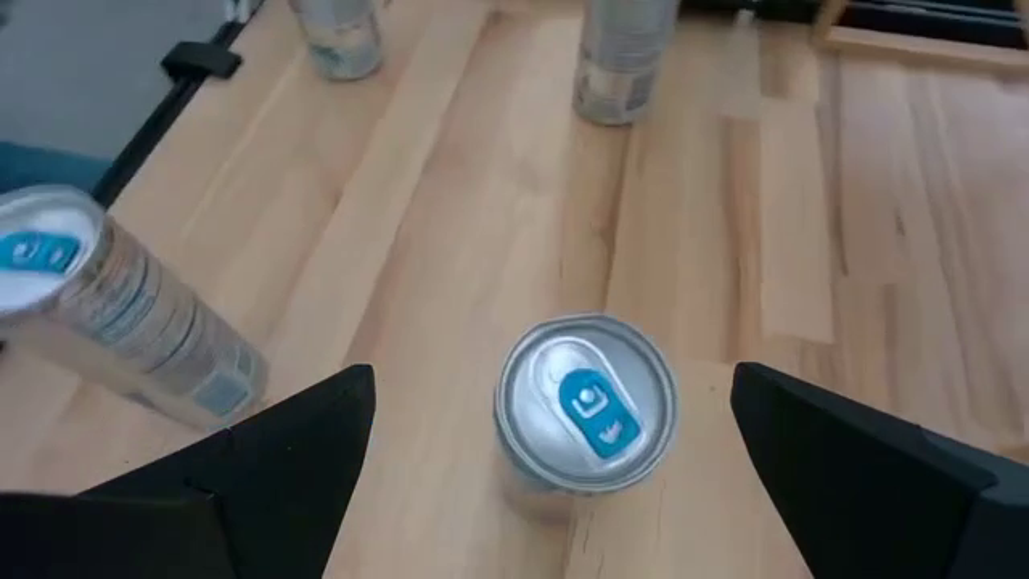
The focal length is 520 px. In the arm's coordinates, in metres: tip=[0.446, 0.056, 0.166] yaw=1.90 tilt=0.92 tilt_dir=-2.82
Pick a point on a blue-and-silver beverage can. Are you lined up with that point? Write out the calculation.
Blue-and-silver beverage can: at (587, 399)
Going straight down, the gripper lands at: (549, 433)
Gap right in the image ~ 0.012 m
Gap up in the image ~ 0.010 m
Image right, in the arm's axes = (cos(yaw), sin(yaw)) = (cos(1.90), sin(1.90)) = (-0.323, 0.946)
Image up, in the arm's axes = (-sin(yaw), cos(yaw)) = (-0.946, -0.323)
Move = gap right * image right + gap up * image up = 0.012 * (-0.323, 0.946) + 0.010 * (-0.946, -0.323) = (-0.013, 0.008) m
Goal = tip + move = (0.446, 0.056) + (-0.013, 0.008) = (0.433, 0.064) m
Distance to move = sqrt((-0.013)**2 + 0.008**2) = 0.015 m
Lined up (within 0.02 m)? 0.015 < 0.02, so yes
